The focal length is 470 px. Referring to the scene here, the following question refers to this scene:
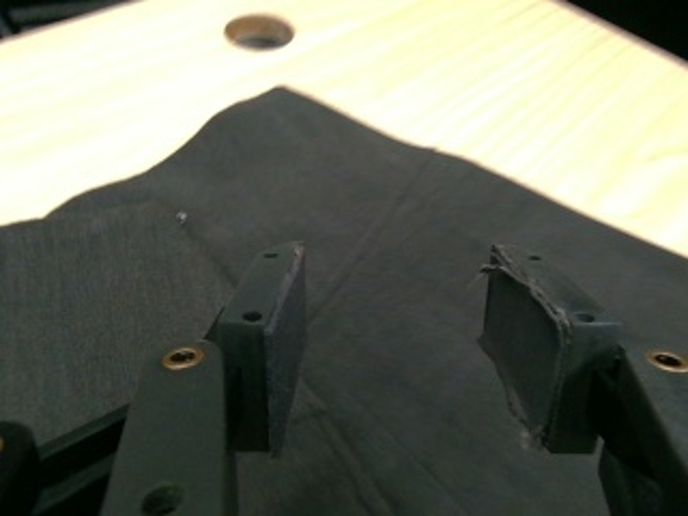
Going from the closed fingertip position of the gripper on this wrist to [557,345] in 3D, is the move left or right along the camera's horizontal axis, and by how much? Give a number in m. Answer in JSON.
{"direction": "right", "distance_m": 0.022}

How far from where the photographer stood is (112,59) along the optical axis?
0.303m

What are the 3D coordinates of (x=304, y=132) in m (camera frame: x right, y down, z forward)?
(-0.023, -0.073, 0.270)

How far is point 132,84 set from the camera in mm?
289

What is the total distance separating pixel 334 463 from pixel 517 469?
68 mm

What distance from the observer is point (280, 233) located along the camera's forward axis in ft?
0.740

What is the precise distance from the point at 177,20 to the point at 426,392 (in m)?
0.310

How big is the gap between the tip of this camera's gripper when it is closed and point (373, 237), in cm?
11.5

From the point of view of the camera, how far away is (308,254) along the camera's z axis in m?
0.219

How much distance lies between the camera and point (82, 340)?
18.6 cm

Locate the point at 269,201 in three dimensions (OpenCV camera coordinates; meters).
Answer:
(-0.038, -0.029, 0.239)

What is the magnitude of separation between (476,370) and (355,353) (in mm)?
50

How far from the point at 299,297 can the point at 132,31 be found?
1.021 ft

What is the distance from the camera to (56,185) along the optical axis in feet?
0.781

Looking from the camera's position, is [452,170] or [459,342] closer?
[459,342]

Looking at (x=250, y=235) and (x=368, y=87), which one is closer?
(x=250, y=235)

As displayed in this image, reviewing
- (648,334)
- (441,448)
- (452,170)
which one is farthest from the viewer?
(452,170)

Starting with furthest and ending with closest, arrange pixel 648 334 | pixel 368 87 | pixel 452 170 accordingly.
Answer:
pixel 368 87 > pixel 452 170 > pixel 648 334

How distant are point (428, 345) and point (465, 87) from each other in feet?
0.661

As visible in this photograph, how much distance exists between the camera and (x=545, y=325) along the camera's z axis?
0.263 feet

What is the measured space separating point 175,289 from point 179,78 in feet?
0.528

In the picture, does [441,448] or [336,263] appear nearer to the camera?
[441,448]

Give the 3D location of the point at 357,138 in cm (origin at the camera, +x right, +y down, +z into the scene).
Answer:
(0.8, -6.9, 27.1)

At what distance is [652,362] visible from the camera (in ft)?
0.221

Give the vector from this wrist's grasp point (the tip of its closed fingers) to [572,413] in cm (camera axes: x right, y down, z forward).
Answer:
(2.5, 1.9, -3.6)

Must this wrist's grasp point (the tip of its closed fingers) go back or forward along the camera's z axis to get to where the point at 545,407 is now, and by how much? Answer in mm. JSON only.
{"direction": "back", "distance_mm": 33}

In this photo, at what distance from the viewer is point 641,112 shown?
0.317m
